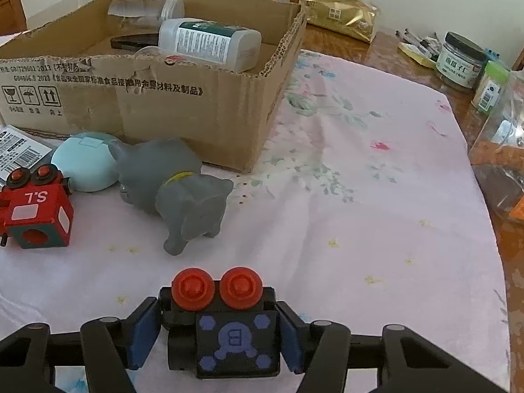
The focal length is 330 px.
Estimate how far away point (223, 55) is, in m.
0.260
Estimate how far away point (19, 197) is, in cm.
17.6
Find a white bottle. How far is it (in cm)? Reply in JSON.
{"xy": [231, 47], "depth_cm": 25.3}
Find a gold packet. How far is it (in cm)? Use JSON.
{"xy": [333, 11], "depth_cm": 42.1}
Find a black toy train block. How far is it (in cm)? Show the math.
Position in the image: (228, 327)
Edge pixels: (242, 267), (245, 377)
Span in pixels = √((245 − 242)² + (377 − 267)²) = 110 px
Actual span ≈ 4.3 cm
Depth = focal length × actual span ÷ span in pixels = 330 × 4.3 ÷ 110 = 12.9 cm
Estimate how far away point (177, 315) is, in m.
0.126
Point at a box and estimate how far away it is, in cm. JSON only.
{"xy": [58, 79], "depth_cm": 20.1}
